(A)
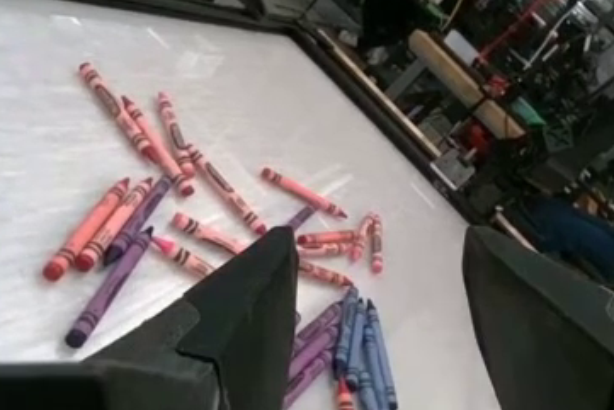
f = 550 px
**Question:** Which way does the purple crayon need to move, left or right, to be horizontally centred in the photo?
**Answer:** Right

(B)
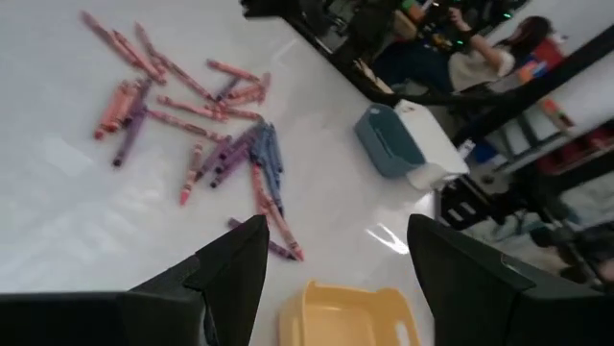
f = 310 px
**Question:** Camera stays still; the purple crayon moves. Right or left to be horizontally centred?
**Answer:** Right

